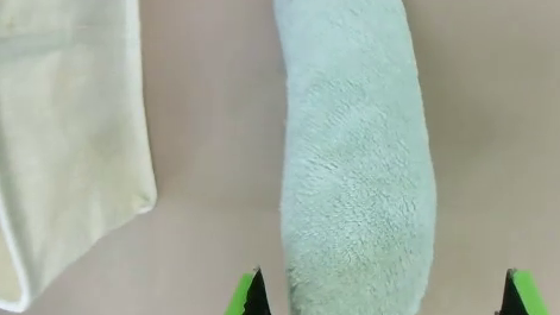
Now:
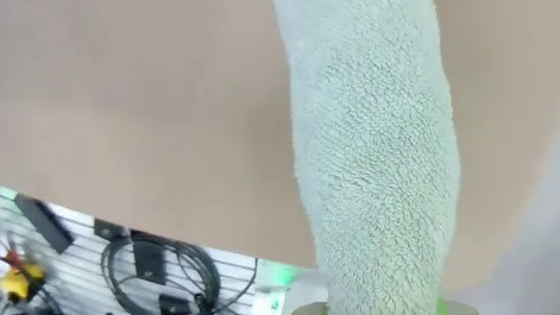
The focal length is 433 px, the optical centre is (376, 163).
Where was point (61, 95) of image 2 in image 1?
out of view
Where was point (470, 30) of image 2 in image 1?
[439, 231]
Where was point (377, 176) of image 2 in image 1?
moved
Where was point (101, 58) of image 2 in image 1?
[69, 295]
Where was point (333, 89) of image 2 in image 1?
moved
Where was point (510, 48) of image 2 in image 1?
[497, 238]
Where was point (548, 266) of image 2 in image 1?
out of view
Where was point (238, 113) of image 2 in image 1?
out of view
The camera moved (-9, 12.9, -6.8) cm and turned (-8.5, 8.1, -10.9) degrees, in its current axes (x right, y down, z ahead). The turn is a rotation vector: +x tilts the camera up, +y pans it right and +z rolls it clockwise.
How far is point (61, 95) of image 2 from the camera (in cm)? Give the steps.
In image 1: out of view, so can't triangulate
Depth ~ 39.7 cm
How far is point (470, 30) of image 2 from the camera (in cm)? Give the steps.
In image 1: (439, 231)
Lens distortion: too large to triangulate
Depth ~ 37.8 cm
